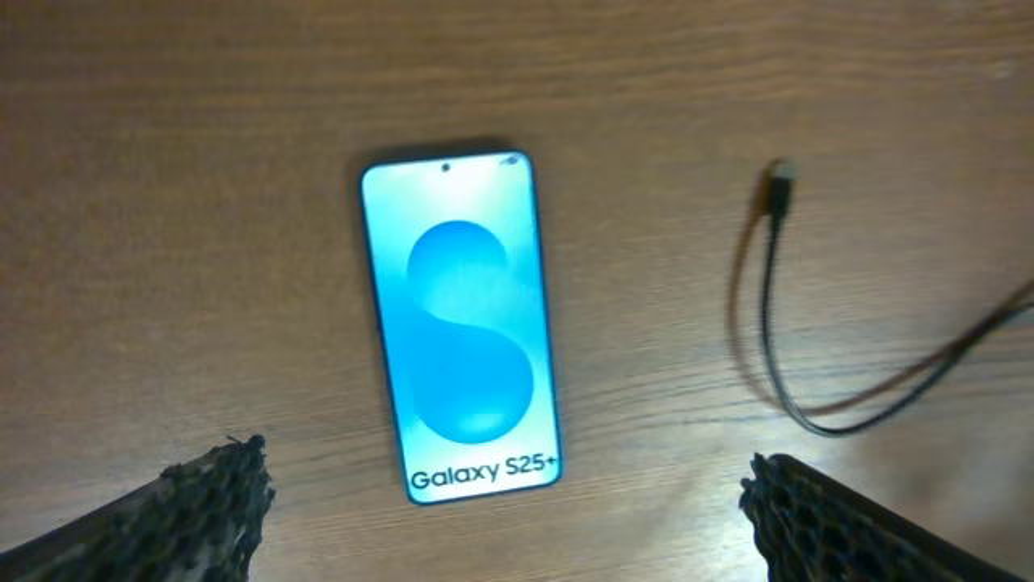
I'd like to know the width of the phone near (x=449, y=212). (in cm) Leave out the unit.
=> 7.4
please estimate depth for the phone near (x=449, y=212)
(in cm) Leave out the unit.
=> 22.7
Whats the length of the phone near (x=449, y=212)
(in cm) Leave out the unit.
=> 15.6
